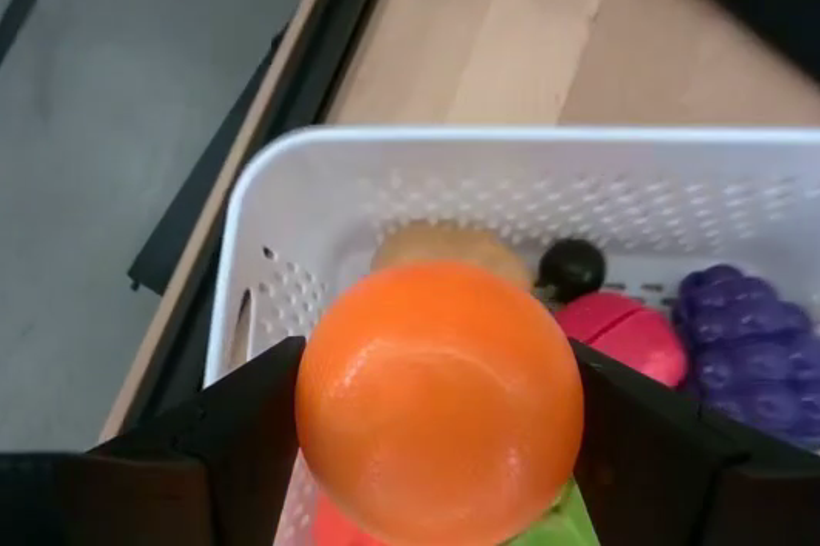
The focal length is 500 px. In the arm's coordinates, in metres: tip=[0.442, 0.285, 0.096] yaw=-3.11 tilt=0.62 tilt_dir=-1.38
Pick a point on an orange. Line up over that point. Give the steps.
Orange: pixel (441, 401)
Where the gripper would land: (433, 360)
Gap right in the picture ≈ 0.002 m
Gap up in the picture ≈ -0.009 m
Picture right, in the arm's axes = (cos(yaw), sin(yaw)) = (cos(-3.11), sin(-3.11)) = (-1.000, -0.032)
Picture up, in the arm's axes = (-sin(yaw), cos(yaw)) = (0.032, -1.000)
Move = gap right * picture right + gap up * picture up = 0.002 * (-1.000, -0.032) + (-0.009) * (0.032, -1.000) = (-0.002, 0.009) m
Goal = tip + move = (0.442, 0.285) + (-0.002, 0.009) = (0.440, 0.294) m
Length of the move = sqrt((-0.002)^2 + 0.009^2) = 0.009 m
Lined up before moving (within 0.02 m)? 0.009 < 0.02, so yes
